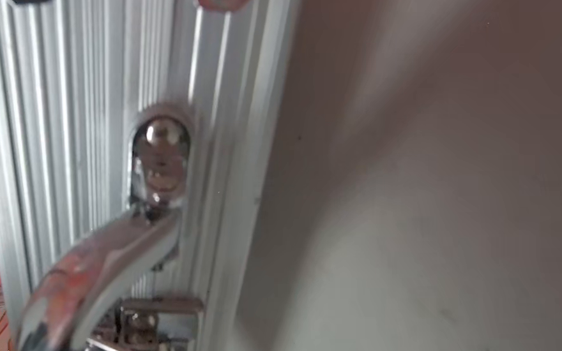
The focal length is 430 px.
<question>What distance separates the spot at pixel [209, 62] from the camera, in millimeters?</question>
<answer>Roughly 97 millimeters</answer>
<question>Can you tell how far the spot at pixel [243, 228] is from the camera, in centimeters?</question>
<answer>Roughly 11.9 centimeters</answer>
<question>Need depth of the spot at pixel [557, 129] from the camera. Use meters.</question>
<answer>Roughly 0.097 meters</answer>
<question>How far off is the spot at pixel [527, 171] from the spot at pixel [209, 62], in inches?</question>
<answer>Roughly 2.5 inches</answer>
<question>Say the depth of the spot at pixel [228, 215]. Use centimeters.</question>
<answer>Roughly 11.6 centimeters</answer>
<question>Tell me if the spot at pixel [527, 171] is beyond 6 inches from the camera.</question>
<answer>Nope</answer>
